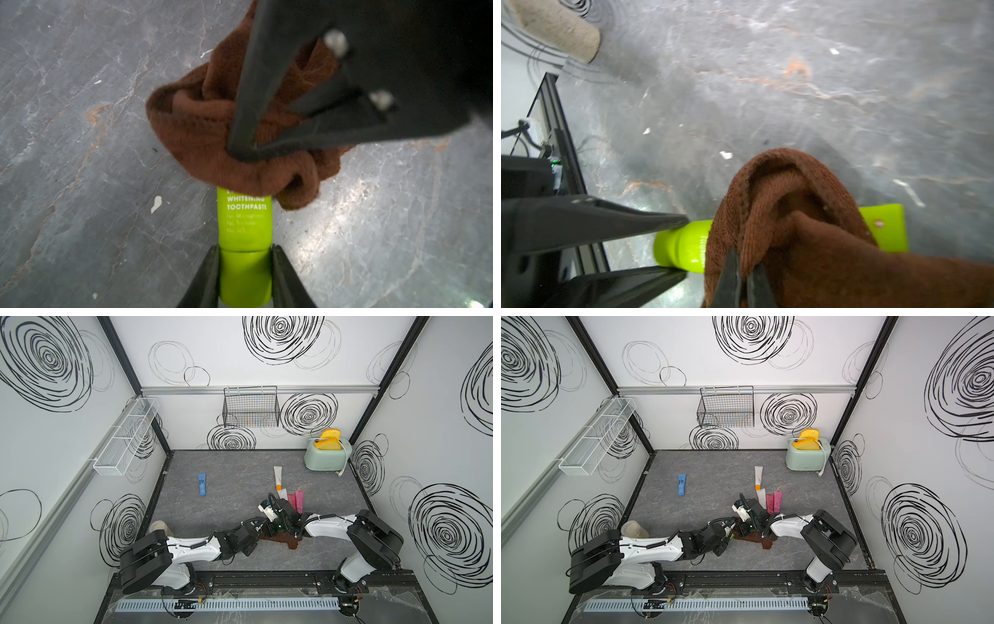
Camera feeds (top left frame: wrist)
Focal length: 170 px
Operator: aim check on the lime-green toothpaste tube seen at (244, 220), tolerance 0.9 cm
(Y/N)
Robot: N.
